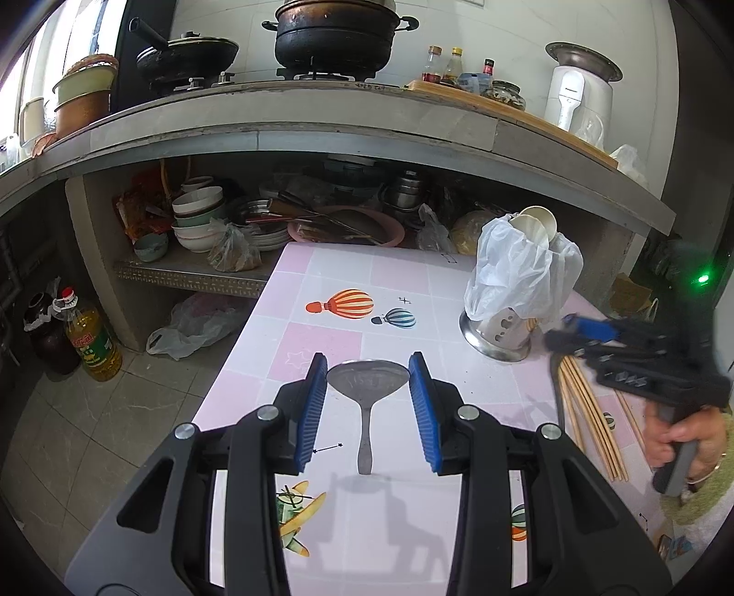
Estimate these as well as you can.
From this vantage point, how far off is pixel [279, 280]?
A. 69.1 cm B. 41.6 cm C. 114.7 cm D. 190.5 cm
B
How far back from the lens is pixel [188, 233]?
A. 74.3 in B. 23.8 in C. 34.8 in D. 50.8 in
B
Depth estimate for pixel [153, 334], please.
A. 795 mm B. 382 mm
A
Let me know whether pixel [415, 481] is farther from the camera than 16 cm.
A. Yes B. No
A
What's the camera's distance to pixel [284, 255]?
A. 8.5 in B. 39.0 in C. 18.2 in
C
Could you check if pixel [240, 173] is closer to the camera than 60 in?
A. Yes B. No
A
